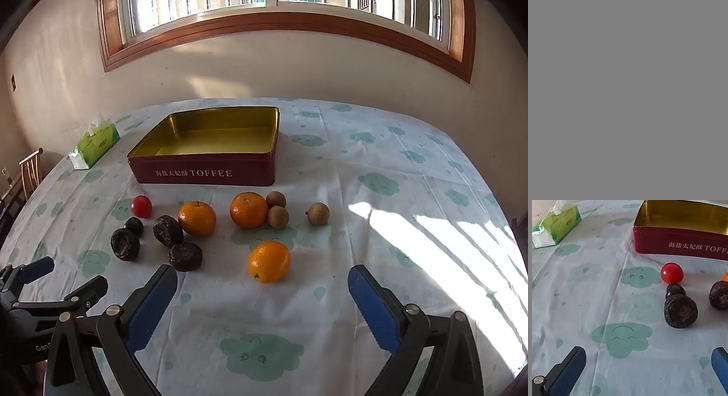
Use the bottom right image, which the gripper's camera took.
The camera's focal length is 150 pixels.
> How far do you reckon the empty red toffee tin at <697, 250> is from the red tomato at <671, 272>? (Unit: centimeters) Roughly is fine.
8 cm.
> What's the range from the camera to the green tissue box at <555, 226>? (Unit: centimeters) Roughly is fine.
31 cm.
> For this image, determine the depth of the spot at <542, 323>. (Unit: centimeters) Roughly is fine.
20 cm.
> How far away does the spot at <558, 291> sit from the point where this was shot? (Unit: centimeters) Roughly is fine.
23 cm.
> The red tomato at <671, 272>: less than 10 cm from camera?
No.
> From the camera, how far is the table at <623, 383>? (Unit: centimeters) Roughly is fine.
14 cm.
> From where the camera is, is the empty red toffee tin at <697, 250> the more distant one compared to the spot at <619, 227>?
No.
